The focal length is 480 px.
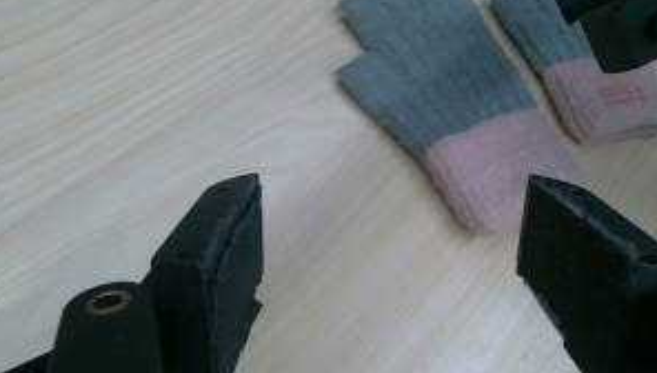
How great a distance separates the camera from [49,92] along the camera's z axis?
8.92 inches

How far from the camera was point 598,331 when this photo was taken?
0.076m

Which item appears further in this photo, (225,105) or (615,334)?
(225,105)

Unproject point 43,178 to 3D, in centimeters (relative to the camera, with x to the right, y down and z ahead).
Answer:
(-12.1, -0.3, 21.0)

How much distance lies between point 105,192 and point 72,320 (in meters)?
0.161

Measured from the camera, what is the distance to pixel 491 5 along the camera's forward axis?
0.313 meters

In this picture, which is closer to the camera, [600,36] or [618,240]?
[618,240]

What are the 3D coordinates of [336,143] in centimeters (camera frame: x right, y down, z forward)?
(0.4, -2.2, 24.6)

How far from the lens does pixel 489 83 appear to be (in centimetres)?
26.7

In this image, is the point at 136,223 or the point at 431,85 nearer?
the point at 136,223

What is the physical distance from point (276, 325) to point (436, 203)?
9.9 centimetres

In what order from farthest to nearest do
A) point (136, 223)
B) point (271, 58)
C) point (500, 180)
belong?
1. point (271, 58)
2. point (500, 180)
3. point (136, 223)

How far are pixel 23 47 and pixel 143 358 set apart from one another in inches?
9.06

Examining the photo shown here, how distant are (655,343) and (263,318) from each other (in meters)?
0.157

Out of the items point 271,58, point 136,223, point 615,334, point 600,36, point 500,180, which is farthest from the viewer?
point 271,58

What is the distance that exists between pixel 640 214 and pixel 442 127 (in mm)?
130

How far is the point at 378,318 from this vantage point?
0.214 metres

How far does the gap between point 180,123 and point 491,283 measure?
0.552 feet

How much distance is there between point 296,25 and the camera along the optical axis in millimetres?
272

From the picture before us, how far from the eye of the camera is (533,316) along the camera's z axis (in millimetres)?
228

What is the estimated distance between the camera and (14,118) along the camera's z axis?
0.218 metres

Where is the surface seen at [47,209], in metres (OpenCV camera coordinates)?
(-0.116, 0.010, 0.205)

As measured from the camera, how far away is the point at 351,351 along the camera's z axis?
206 millimetres
